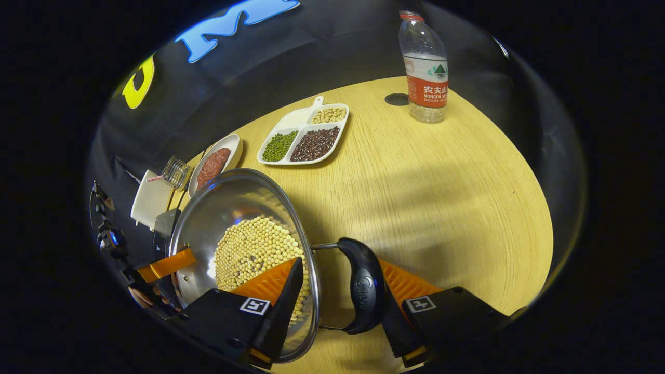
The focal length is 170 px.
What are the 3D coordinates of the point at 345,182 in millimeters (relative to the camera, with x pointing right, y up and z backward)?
(15, 13, -209)

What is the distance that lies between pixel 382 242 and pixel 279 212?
120 millimetres

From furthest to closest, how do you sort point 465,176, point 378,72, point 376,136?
point 378,72 → point 376,136 → point 465,176

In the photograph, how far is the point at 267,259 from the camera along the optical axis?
0.586ft

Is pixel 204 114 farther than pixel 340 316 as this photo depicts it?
Yes

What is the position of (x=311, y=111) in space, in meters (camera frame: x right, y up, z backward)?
(-0.046, 0.187, -0.307)

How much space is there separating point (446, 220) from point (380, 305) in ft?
0.390

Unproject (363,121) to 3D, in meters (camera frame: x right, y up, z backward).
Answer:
(0.052, 0.137, -0.262)

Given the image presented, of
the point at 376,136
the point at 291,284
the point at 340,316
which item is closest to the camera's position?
the point at 291,284

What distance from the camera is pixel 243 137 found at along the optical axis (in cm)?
40.7

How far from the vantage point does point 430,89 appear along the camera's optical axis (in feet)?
0.518

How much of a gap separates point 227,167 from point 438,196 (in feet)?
1.184

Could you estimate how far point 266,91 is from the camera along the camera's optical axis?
0.370m

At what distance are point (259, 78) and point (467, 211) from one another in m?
0.552

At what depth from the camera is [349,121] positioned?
0.273m

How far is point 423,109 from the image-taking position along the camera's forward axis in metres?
0.197

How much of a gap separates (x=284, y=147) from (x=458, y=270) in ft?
1.041

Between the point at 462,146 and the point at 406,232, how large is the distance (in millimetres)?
162

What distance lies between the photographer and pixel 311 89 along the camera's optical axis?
0.384m

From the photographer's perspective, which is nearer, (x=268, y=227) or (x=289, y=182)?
(x=268, y=227)

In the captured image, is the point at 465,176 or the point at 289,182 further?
the point at 289,182

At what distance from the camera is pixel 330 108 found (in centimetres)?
29.1

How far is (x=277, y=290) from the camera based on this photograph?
8.4 cm
